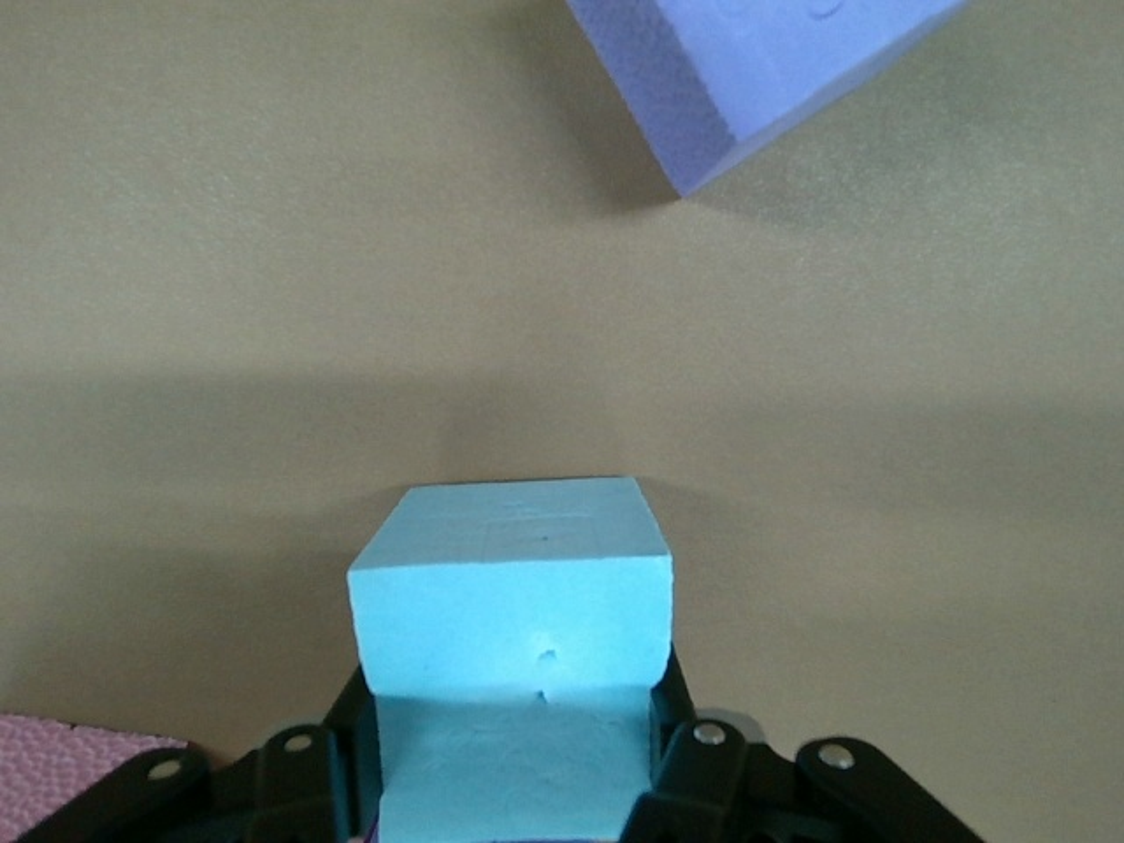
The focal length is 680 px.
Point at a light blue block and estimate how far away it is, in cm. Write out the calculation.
Pixel: (513, 601)
Edge pixels: (363, 665), (668, 656)
Size in pixels = sqrt((668 - 363)^2 + (665 - 656)^2) = 305 px
Real size: about 5.6 cm
Distance from the camera = focal length * real size / size in pixels = 680 * 5.6 / 305 = 12.5 cm
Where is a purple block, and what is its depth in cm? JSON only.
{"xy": [715, 78], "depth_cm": 11.9}
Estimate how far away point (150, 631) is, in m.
0.20
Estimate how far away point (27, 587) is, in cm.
19.6
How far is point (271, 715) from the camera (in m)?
0.20
